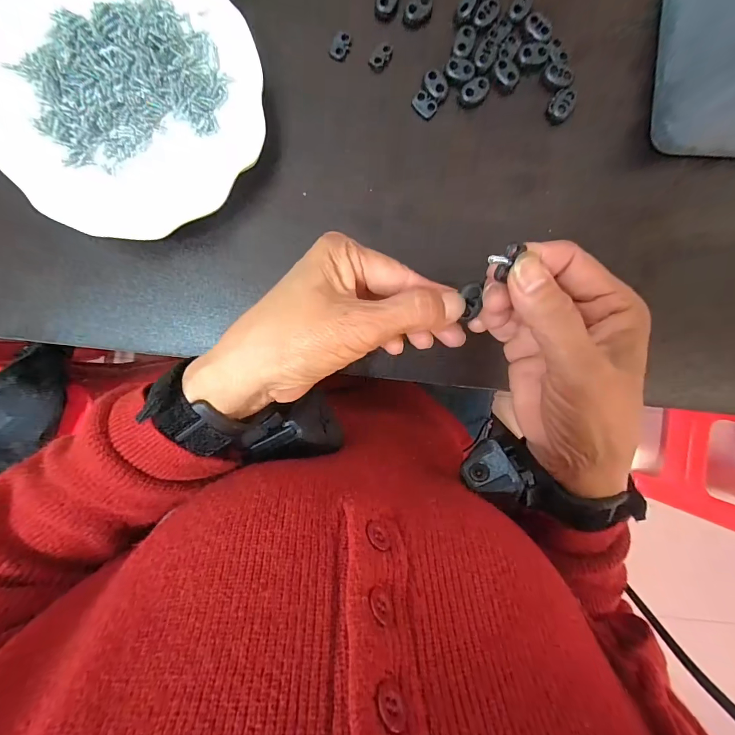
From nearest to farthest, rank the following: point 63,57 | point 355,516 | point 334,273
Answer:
point 355,516 < point 334,273 < point 63,57

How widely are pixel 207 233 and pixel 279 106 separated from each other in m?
0.106

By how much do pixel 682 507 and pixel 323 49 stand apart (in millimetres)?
1273

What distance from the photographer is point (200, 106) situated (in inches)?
10.05

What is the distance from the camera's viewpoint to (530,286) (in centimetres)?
16.2

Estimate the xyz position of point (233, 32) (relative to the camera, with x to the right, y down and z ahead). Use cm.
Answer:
(-8.8, -22.1, 24.2)

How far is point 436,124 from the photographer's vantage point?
0.871ft

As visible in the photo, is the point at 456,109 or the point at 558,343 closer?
the point at 558,343

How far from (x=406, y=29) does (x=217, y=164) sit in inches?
6.51

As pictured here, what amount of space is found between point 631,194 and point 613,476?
0.224 metres

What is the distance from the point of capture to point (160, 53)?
0.248m

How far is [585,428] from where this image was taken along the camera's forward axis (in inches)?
6.55

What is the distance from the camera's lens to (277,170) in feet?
0.893

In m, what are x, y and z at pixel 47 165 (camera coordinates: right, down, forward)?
(-0.218, -0.137, 0.251)

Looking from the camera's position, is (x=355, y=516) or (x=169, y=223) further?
(x=169, y=223)

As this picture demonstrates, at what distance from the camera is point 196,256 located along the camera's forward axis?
28.0cm

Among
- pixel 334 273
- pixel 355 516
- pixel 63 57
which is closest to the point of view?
pixel 355 516

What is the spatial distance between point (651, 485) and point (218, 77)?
1330 mm

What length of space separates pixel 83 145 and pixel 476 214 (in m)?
0.283

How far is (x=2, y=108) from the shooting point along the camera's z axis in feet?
0.795

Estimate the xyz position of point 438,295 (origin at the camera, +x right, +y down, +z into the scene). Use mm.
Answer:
(35, -35, 179)

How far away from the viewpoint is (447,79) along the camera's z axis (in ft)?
0.851

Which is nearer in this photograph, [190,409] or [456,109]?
[190,409]
